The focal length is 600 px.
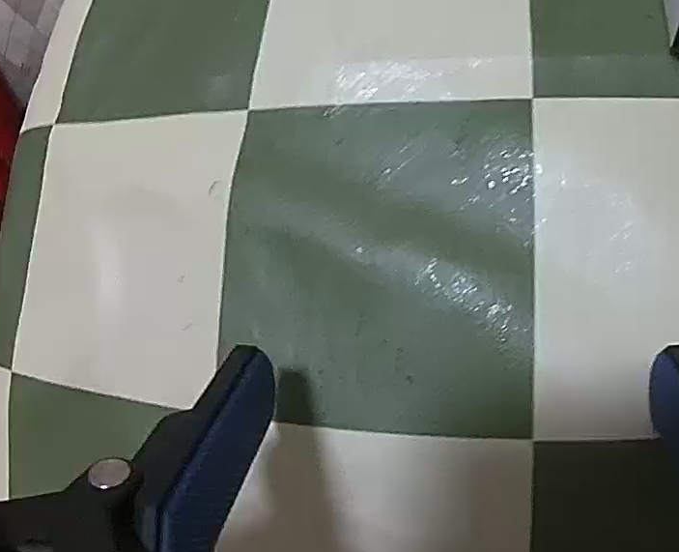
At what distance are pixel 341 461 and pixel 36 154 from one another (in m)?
0.136

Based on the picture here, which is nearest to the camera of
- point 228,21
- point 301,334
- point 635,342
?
point 635,342

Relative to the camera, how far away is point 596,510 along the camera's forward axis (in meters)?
0.111

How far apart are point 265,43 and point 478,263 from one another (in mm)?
86

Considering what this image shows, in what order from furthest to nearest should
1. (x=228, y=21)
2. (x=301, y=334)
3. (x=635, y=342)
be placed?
(x=228, y=21) → (x=301, y=334) → (x=635, y=342)

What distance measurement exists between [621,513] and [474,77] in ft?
0.351

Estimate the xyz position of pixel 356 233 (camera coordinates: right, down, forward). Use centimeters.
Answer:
(0.4, -1.0, 13.7)

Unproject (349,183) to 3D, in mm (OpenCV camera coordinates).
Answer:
(2, -22, 140)

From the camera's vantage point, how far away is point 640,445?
11.0cm

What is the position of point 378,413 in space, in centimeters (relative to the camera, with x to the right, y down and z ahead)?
(0.8, 3.0, 12.9)

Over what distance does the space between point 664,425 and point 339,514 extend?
0.072m

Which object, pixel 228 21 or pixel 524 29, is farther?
pixel 228 21

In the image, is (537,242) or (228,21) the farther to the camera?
(228,21)

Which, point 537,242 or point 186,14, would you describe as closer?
point 537,242

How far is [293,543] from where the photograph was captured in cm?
13.0

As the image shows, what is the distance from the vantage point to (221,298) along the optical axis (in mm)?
145

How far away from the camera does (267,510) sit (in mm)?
133

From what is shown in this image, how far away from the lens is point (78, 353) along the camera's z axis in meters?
0.156

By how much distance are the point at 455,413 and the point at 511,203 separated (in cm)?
4.8

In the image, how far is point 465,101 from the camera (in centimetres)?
13.5

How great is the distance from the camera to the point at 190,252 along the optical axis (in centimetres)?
15.0

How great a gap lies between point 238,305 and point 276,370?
0.061 feet

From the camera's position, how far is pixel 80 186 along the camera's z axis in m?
0.167
